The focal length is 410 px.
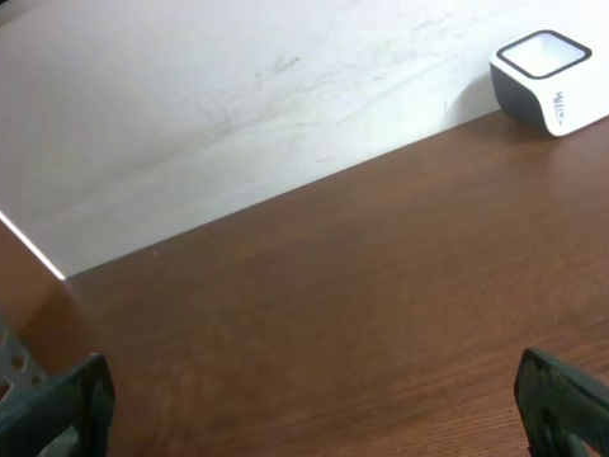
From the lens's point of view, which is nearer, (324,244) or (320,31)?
(324,244)

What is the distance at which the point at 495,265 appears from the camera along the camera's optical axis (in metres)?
0.336

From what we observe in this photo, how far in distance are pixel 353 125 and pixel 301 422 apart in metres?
0.430

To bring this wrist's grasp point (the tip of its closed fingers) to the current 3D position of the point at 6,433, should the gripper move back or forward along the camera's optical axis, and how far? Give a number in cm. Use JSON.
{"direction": "back", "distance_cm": 3.0}

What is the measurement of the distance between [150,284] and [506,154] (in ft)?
1.614

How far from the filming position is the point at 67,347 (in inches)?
20.88

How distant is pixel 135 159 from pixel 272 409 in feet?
1.551

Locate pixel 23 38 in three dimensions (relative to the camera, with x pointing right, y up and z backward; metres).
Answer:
(-0.378, 0.255, -0.561)

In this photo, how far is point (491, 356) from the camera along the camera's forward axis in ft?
0.886

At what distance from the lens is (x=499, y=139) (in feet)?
1.660

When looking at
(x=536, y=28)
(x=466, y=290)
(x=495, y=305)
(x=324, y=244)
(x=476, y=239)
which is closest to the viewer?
(x=495, y=305)

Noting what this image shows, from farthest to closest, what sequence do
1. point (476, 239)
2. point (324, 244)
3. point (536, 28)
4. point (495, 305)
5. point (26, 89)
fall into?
point (26, 89)
point (536, 28)
point (324, 244)
point (476, 239)
point (495, 305)

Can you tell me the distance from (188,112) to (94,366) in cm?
56.3

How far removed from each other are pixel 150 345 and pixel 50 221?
0.390m

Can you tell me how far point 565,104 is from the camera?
43.5 centimetres

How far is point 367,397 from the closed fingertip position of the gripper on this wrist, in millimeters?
212

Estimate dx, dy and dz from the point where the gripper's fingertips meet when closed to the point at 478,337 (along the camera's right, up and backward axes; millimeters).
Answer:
(121, -43, -191)

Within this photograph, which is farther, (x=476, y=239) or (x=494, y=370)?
(x=476, y=239)

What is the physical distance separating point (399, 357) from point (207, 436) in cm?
15.8

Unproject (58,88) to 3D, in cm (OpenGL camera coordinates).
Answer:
(-34.9, 19.9, -59.2)

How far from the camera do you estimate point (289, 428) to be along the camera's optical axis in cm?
29.1

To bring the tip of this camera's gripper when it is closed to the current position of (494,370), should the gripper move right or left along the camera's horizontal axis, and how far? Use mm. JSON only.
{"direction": "right", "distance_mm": 121}

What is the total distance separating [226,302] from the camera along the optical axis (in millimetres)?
460

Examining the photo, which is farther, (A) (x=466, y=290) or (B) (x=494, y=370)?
(A) (x=466, y=290)

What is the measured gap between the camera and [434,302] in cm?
33.2

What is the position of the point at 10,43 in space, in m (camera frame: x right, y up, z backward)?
(-0.398, 0.250, -0.566)

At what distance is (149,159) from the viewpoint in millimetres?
641
